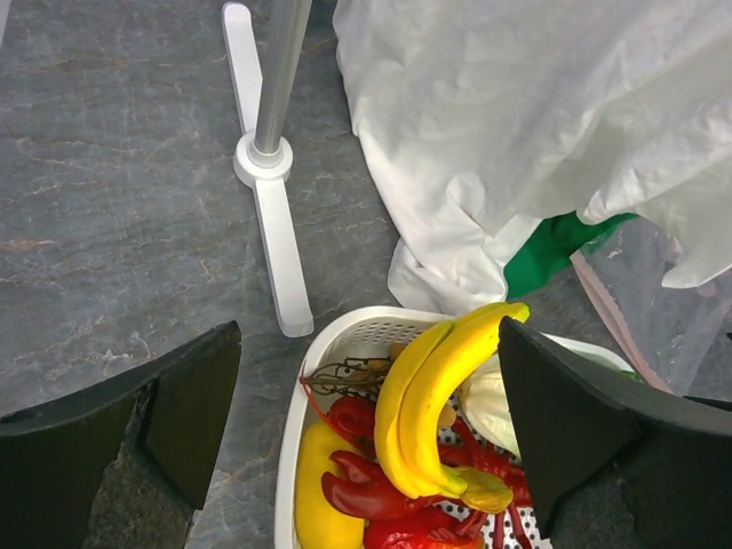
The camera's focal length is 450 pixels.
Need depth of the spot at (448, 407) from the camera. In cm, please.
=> Its depth is about 40.2 cm.
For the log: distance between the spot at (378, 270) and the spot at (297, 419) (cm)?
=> About 19.7 cm.
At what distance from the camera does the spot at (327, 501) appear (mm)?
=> About 328 mm from the camera.
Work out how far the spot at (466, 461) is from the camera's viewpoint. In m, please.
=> Around 0.411 m.
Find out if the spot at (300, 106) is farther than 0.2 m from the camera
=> yes
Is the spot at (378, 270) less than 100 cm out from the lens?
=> yes
